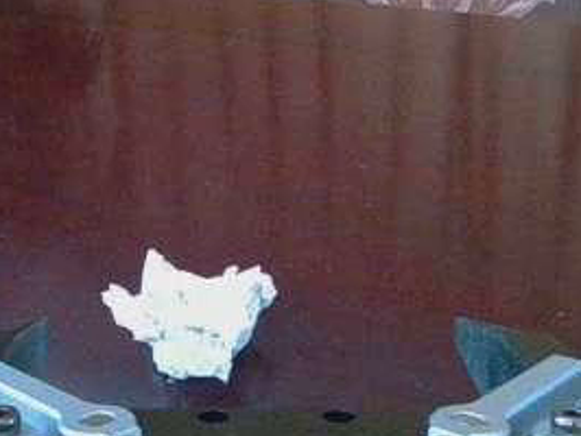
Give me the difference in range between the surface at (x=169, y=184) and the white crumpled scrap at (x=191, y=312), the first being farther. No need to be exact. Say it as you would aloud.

Nine centimetres

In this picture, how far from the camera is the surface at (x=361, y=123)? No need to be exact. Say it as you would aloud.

Thirty-six centimetres

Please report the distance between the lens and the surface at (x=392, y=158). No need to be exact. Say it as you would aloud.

Thirty-three centimetres

